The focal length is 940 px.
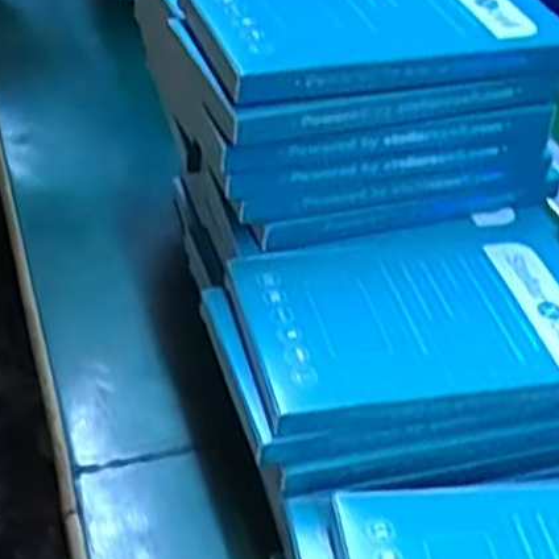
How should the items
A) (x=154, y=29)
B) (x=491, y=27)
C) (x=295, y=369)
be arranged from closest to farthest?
(x=295, y=369), (x=491, y=27), (x=154, y=29)

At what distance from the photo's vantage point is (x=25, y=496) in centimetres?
60.7

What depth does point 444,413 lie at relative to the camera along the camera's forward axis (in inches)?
12.82

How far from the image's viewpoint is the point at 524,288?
0.36 metres

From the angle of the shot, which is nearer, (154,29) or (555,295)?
(555,295)

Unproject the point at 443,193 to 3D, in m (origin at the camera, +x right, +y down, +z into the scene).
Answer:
(0.064, -0.034, 0.377)

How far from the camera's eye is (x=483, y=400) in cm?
32.7

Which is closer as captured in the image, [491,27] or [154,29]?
[491,27]

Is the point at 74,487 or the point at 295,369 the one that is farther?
the point at 74,487

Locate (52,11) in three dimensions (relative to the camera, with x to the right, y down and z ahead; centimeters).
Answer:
(-18.2, -21.5, 73.5)

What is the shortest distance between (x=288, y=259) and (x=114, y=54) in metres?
0.35

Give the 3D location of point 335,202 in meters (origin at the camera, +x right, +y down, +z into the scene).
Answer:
(0.021, -0.029, 0.361)

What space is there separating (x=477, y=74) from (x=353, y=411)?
0.13 meters

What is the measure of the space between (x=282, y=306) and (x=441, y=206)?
0.283 feet

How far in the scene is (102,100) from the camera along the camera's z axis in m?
0.61

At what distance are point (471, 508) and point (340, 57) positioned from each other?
155mm

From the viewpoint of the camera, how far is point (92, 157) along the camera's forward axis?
1.886 feet

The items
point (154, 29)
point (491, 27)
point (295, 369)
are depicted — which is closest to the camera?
point (295, 369)

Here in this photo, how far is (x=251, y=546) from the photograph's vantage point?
348mm

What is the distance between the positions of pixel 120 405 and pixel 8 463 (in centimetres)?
23.5

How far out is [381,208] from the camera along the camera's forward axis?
0.37m

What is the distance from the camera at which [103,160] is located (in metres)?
0.57

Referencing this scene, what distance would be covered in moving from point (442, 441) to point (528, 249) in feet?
0.28
